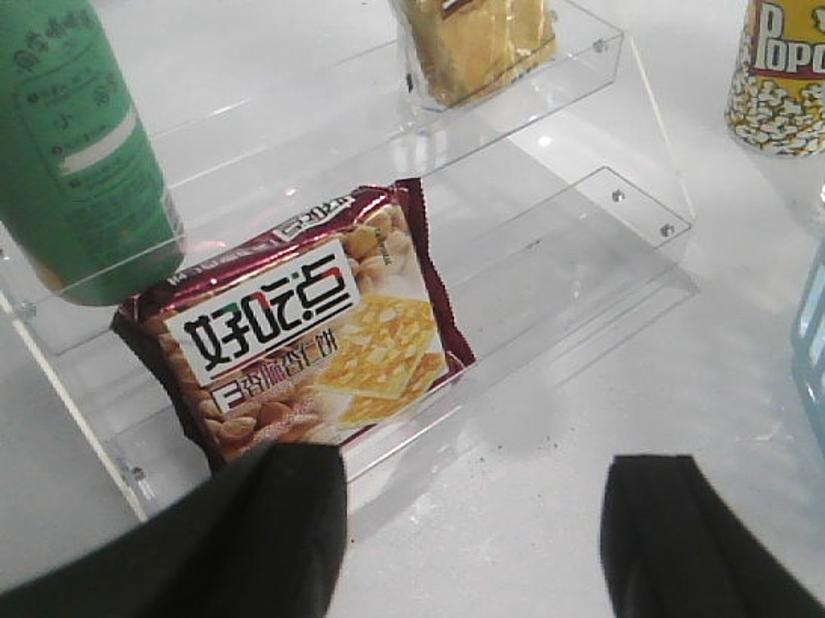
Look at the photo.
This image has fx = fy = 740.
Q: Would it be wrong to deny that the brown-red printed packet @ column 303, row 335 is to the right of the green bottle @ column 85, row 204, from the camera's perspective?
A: yes
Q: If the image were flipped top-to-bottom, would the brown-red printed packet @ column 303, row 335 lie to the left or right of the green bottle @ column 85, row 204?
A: right
